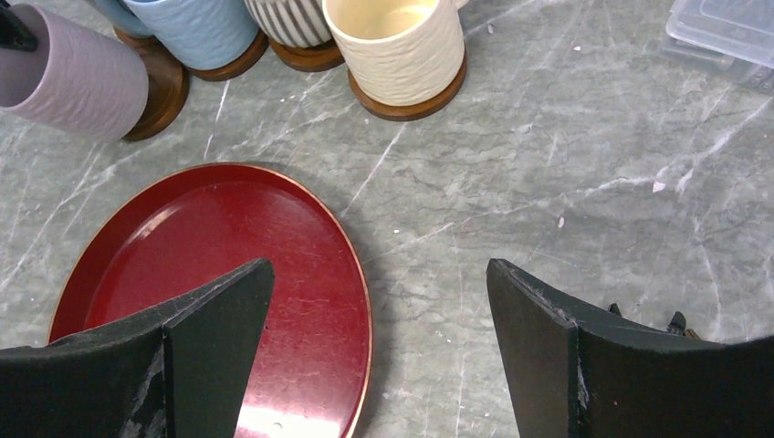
* **fingertip plane to the brown coaster at (x=224, y=73):** 291 mm
* **finger-to-lilac mug at (x=73, y=86) gap:** 349 mm
* **the cream mug at (x=399, y=38) camera distance:** 267 mm
* **the brown coaster at (x=224, y=73) horizontal offset from tool tip:** 170 mm to the left
